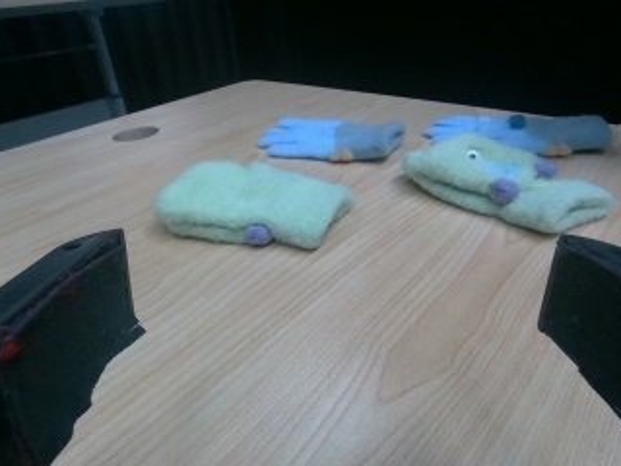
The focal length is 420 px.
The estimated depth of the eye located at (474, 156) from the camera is 0.286 metres.
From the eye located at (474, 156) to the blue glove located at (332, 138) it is 0.126 metres.
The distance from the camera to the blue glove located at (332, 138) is 0.367 metres.
